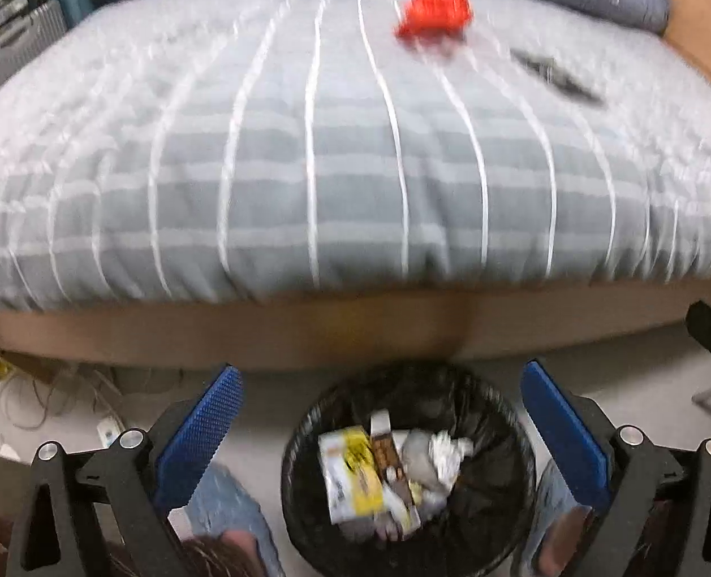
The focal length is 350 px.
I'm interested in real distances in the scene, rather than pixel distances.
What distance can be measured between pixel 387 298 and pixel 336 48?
228 millimetres

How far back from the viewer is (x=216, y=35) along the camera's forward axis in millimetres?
278

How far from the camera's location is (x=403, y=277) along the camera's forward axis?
193 millimetres

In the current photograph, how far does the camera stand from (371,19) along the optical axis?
12.33 inches

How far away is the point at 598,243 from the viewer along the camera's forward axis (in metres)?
0.18

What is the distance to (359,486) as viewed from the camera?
40.3 cm

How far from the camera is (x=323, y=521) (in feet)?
1.16

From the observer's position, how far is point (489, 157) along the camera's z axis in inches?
7.00

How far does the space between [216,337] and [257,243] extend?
158 mm

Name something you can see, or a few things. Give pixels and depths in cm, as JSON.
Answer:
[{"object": "crumpled red wrapper", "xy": [433, 14], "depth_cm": 22.6}, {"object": "flat black packet", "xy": [555, 78], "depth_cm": 25.0}, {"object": "black-lined trash bin", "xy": [495, 540], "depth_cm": 29.3}]

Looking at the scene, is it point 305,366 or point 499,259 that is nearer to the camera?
point 499,259

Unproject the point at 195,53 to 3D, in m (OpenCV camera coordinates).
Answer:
(-0.154, -0.215, 0.245)

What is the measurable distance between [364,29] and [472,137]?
220mm

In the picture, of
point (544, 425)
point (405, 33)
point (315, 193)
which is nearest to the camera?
point (544, 425)

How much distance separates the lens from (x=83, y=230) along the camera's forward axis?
0.557 ft

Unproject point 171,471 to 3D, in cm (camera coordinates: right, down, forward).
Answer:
(-4.5, 4.4, 6.7)

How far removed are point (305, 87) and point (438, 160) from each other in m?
0.11

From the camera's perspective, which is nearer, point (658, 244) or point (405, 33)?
point (658, 244)
